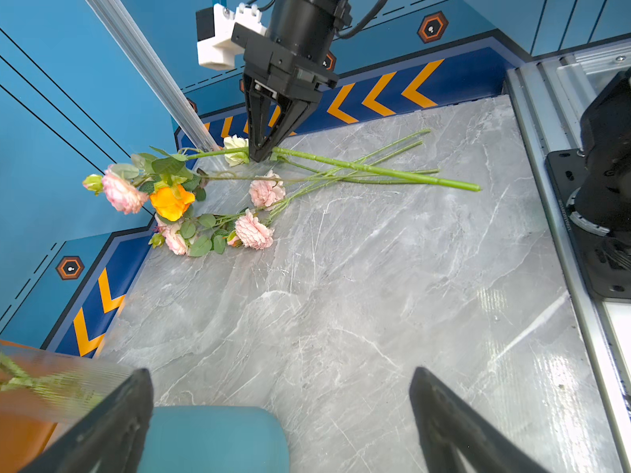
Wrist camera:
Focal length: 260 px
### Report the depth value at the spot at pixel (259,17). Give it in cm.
The depth is 24.0 cm.

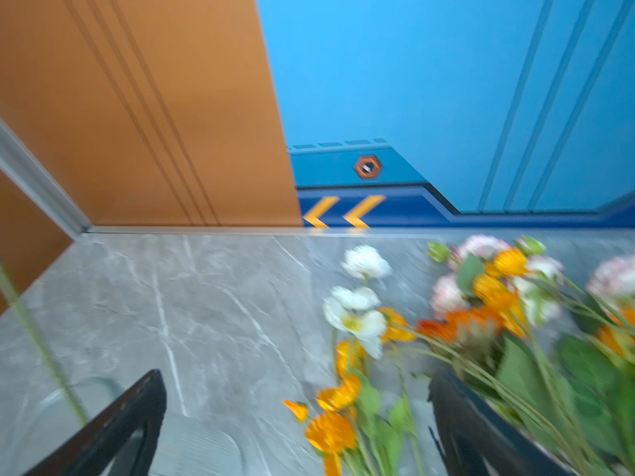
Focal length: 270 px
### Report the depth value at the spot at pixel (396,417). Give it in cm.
The depth is 30.2 cm.

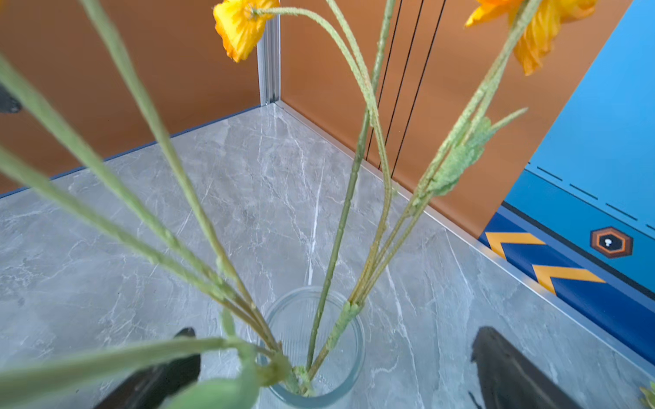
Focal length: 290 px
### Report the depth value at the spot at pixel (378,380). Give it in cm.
The depth is 36.6 cm.

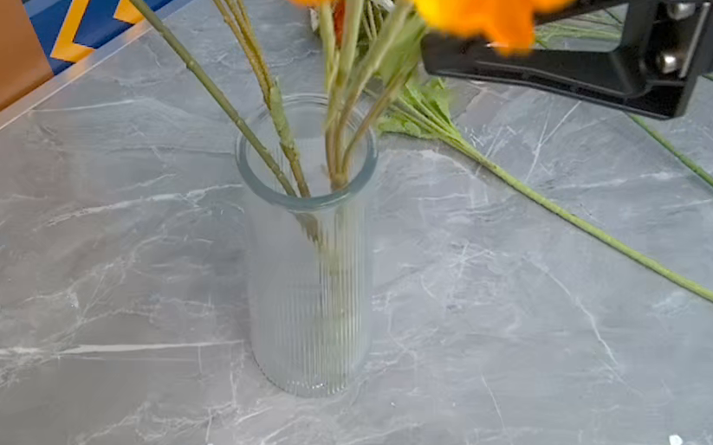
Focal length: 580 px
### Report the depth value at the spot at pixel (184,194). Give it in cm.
The depth is 49.8 cm.

